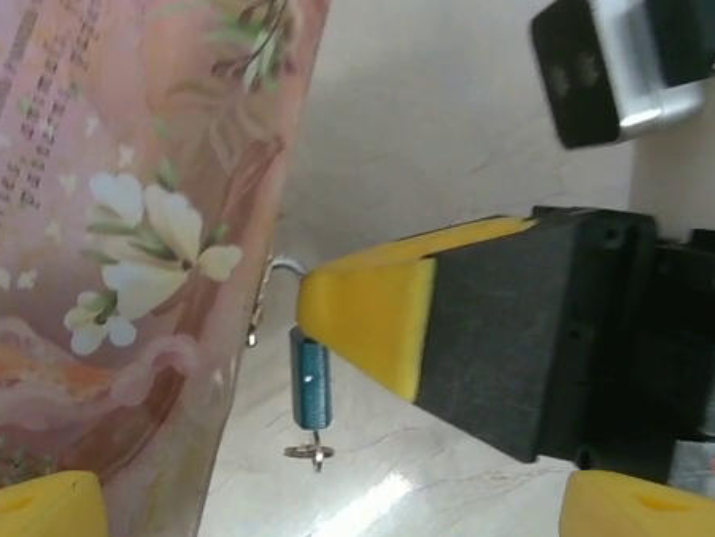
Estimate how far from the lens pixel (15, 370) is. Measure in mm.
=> 108 mm.
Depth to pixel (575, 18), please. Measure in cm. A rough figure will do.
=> 17 cm.
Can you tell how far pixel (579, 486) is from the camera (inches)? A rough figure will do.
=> 4 in.
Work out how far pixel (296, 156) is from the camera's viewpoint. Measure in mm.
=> 234 mm.
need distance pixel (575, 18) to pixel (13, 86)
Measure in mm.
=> 137 mm.
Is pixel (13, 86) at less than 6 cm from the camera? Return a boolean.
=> False
